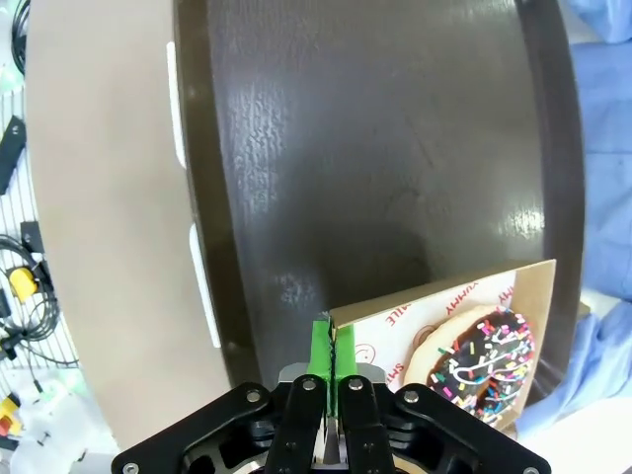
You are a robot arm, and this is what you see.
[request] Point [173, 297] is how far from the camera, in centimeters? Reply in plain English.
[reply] Point [173, 297] sits about 44.8 centimeters away.
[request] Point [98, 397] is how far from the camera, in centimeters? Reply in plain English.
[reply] Point [98, 397] sits about 46.7 centimeters away.
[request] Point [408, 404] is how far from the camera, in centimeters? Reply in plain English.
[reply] Point [408, 404] sits about 9.6 centimeters away.
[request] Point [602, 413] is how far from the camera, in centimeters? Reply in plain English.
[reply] Point [602, 413] sits about 68.7 centimeters away.
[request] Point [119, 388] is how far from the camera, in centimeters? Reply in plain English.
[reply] Point [119, 388] sits about 46.7 centimeters away.
